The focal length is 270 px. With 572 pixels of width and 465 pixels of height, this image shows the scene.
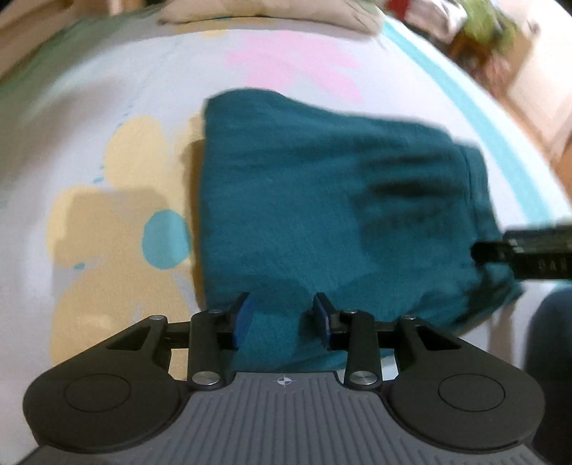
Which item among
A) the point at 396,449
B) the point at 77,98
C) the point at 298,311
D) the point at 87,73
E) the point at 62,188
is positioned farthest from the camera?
the point at 87,73

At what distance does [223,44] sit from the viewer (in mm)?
318

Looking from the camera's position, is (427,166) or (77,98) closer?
(427,166)

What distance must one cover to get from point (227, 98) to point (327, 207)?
0.337 ft

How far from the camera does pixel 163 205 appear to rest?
165 mm

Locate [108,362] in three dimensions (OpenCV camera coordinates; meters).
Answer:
(-0.049, 0.034, 0.055)

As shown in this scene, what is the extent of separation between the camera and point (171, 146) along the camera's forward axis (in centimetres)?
18.7

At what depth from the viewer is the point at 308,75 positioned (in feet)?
0.930

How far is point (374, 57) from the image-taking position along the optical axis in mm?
387

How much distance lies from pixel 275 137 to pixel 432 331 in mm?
136

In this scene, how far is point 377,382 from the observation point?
55mm

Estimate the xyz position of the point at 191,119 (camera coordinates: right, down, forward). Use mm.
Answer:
(-82, -103, 205)

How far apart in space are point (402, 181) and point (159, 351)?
0.568 ft

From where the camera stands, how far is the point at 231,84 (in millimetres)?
245

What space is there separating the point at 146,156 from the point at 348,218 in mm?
156

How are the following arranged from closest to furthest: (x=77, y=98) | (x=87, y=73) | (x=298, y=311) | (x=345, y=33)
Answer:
1. (x=298, y=311)
2. (x=77, y=98)
3. (x=87, y=73)
4. (x=345, y=33)

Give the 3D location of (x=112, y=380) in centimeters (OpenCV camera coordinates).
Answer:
(-4.3, 3.6, 4.9)

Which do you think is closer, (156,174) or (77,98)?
(156,174)

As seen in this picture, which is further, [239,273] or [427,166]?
[427,166]

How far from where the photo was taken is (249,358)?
12.1 centimetres

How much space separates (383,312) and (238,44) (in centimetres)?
40.2

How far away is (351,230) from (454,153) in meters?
0.138

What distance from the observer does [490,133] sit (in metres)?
0.327
